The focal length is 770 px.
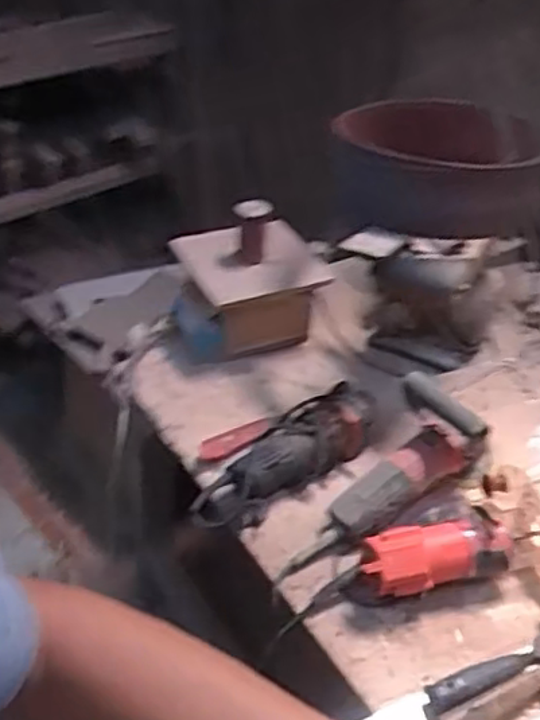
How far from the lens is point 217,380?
1.179 meters

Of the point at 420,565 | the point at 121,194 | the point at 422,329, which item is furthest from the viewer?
the point at 121,194

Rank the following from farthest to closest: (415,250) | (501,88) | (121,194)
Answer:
1. (121,194)
2. (501,88)
3. (415,250)

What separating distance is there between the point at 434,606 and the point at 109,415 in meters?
0.955

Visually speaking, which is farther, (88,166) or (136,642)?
(88,166)

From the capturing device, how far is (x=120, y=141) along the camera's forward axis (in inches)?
81.34

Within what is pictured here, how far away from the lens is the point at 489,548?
0.856 metres

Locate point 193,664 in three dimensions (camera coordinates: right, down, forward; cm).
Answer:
(-4.1, 16.3, 41.2)

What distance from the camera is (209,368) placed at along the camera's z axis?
3.932 ft

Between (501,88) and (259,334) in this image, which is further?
(501,88)

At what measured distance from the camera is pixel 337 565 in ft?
3.015

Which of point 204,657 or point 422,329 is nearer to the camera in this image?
point 204,657

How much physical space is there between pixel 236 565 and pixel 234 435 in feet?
1.933

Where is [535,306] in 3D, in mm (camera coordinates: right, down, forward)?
(466, -95, 1334)

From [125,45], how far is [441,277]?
1.287m

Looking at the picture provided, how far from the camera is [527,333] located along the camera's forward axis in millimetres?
1299

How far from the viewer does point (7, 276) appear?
6.726 ft

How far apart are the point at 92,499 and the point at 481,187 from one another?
3.822 feet

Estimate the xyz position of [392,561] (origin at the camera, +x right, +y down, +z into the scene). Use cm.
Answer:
(13.6, 22.3, 84.7)

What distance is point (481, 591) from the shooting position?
0.910 m

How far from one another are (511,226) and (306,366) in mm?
492

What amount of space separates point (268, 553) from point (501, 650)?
288 millimetres

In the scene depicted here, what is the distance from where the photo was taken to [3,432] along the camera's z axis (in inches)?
74.19
